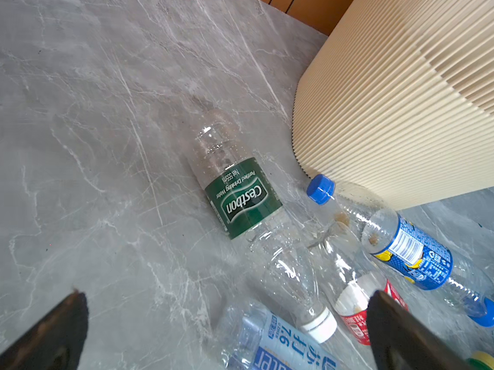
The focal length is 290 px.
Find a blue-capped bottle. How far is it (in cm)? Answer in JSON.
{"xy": [435, 268], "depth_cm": 32.1}
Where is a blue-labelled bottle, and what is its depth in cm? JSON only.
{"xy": [271, 355], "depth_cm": 22.8}
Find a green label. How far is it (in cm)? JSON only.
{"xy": [243, 197], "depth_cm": 27.5}
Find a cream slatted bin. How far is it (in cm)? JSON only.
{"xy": [447, 102], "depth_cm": 22.9}
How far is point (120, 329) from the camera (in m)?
0.249
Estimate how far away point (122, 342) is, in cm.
24.6
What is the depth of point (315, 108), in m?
0.373
